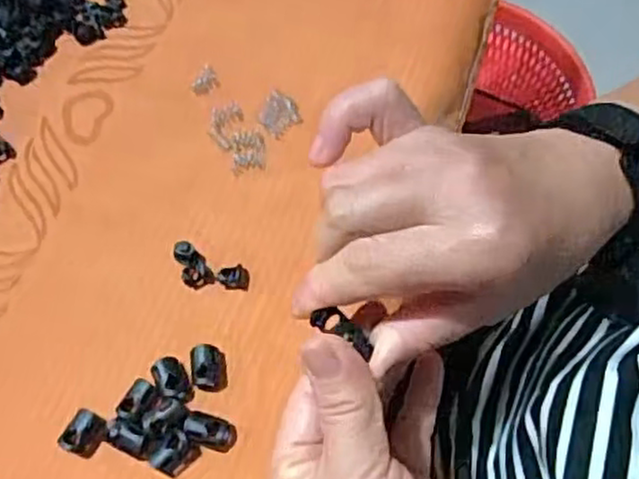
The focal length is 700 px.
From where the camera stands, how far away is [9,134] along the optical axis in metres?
0.409

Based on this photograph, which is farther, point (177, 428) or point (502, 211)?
point (177, 428)

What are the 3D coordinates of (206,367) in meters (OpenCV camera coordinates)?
(-0.054, 0.062, 0.345)

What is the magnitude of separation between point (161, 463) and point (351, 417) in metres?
0.115

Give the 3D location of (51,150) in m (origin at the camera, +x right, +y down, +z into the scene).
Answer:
(-0.150, -0.050, 0.406)

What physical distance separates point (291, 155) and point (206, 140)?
4.9cm

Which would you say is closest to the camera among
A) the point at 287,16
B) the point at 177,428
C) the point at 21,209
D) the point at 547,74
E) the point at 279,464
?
the point at 279,464

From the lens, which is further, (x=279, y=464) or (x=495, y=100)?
(x=495, y=100)

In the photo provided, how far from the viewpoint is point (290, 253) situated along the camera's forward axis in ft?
1.227

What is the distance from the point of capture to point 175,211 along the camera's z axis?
388 mm

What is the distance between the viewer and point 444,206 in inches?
9.92

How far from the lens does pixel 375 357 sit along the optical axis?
0.892ft

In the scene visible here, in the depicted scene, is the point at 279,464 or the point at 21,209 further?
the point at 21,209

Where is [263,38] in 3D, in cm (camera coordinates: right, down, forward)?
(-3.4, -12.4, 43.5)

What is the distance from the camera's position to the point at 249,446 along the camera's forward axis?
0.335m

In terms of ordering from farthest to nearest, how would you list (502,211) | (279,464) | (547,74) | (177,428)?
(547,74) → (177,428) → (279,464) → (502,211)

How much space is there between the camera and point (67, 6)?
44.3 centimetres

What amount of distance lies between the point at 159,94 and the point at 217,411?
191 millimetres

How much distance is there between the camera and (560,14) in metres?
1.658

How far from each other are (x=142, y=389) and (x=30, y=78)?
0.678 feet

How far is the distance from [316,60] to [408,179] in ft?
0.628

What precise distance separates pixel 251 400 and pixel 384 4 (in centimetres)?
26.0

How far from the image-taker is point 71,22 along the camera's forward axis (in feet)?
1.441
